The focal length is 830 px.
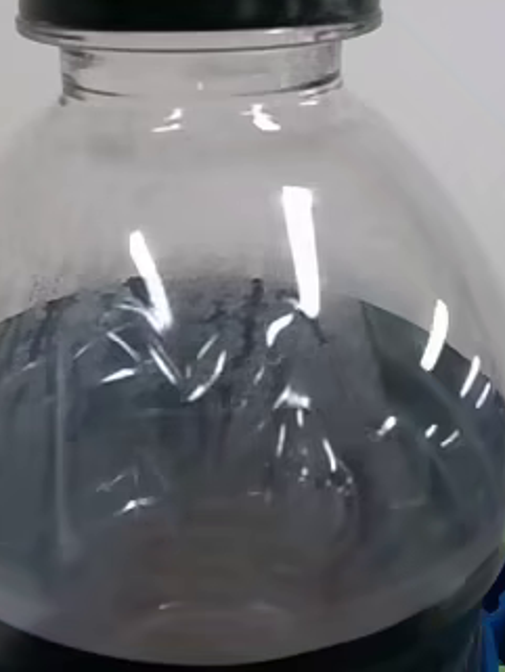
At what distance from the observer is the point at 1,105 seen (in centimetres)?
35.9

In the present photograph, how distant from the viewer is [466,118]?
1.494 feet

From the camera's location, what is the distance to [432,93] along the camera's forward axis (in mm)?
443

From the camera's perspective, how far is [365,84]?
0.427m

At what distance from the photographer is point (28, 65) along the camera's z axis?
358 millimetres

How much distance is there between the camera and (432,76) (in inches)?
17.31

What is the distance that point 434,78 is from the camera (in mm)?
441

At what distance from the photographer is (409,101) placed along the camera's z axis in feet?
1.440

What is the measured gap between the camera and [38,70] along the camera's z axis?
361 millimetres
